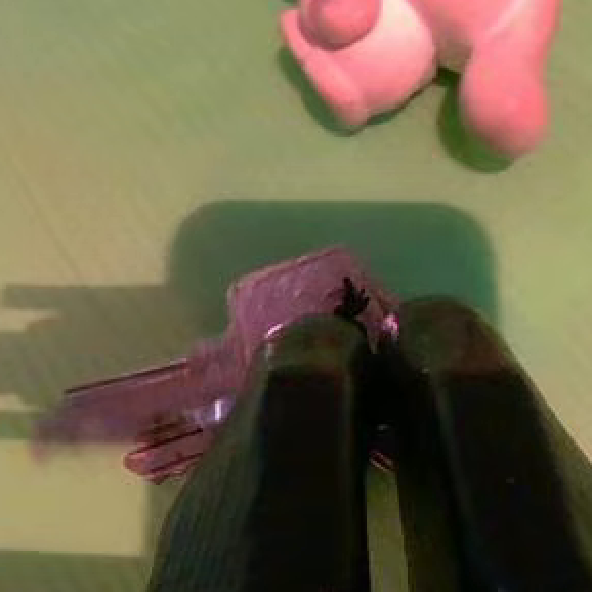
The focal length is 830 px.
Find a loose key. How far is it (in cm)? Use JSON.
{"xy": [183, 382], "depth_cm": 11.5}
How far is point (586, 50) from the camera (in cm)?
12.9
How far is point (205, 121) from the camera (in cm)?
13.1
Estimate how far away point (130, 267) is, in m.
0.12
